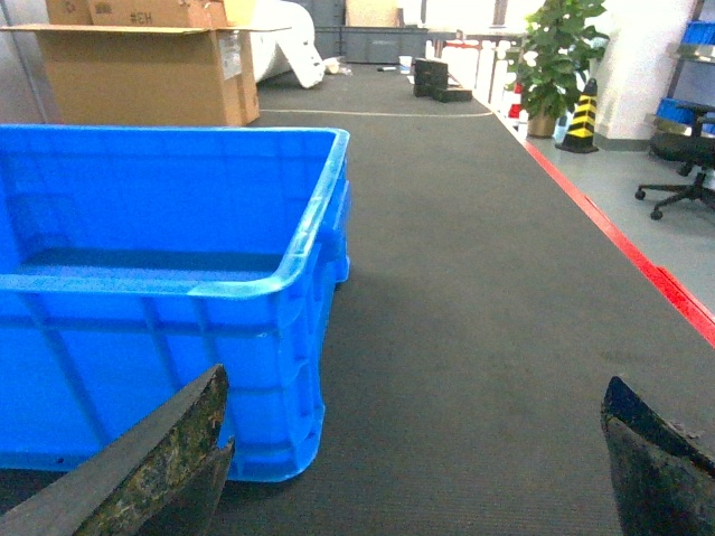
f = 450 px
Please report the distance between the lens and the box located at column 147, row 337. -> ~24.9 centimetres.
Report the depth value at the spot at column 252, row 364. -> ~25.9 centimetres.
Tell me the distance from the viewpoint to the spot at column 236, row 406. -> ~27.7 centimetres.
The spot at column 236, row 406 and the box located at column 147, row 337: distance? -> ~6.9 centimetres.
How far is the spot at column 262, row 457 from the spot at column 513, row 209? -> ~62.2 centimetres.
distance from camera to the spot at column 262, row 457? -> ~30.3 centimetres.
